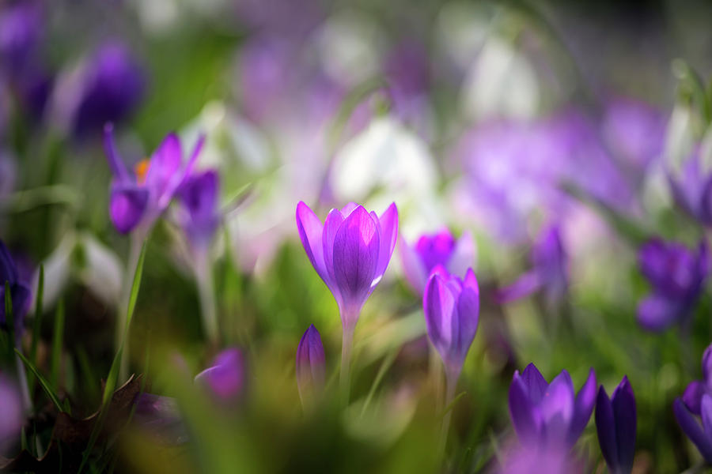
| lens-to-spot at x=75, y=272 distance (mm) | 430 |
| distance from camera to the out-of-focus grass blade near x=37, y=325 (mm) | 374 |
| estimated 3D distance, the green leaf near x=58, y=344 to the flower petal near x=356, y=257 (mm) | 132 |
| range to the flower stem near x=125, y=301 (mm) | 409 |
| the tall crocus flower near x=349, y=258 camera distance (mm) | 337 |
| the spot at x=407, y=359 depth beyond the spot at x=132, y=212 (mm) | 110 |
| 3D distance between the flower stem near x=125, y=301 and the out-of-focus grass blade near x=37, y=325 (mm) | 44 |
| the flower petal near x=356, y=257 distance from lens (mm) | 337 |
